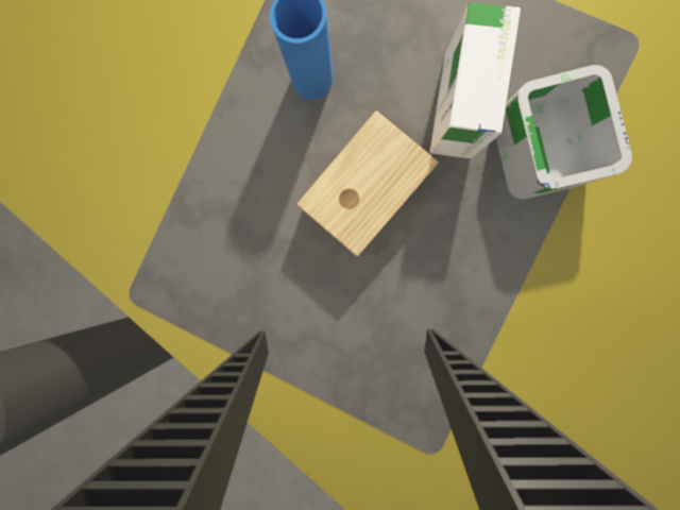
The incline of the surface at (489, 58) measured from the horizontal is 0°.
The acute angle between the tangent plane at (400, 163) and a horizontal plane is 0°.
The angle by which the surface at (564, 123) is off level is 0°.
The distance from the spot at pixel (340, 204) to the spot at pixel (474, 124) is 10 centimetres.
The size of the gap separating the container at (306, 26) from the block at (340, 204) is 5 centimetres.
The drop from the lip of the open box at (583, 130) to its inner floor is 3 centimetres.
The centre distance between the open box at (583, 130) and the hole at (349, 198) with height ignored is 16 centimetres.
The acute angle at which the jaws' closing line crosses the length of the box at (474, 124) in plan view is 80°.
